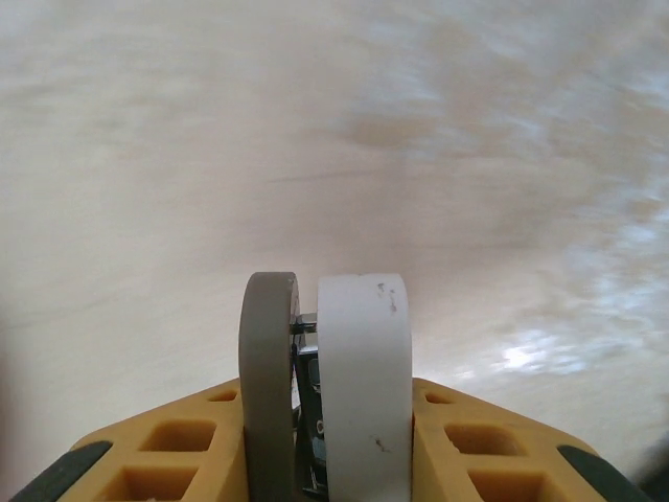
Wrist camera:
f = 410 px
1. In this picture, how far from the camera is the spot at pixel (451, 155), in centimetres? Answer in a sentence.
The camera sees the spot at pixel (451, 155) at a depth of 11.7 centimetres.
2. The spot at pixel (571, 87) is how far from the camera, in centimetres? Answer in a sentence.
The range from the camera to the spot at pixel (571, 87) is 11.0 centimetres.
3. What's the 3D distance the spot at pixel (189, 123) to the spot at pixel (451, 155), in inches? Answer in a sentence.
The distance from the spot at pixel (189, 123) to the spot at pixel (451, 155) is 3.1 inches.
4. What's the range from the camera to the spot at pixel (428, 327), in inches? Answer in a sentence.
Measured from the camera, the spot at pixel (428, 327) is 5.1 inches away.
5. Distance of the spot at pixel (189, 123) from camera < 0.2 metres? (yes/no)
Yes.
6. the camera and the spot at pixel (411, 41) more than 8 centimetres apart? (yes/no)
Yes.
